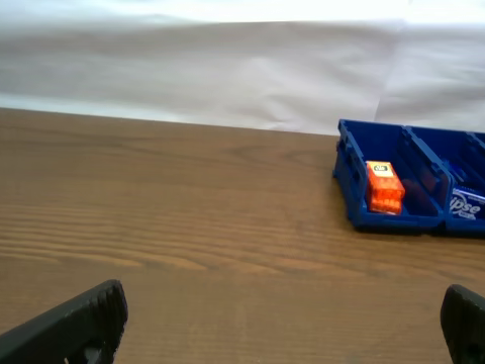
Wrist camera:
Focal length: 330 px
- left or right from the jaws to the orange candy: right
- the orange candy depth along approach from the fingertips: 292 mm
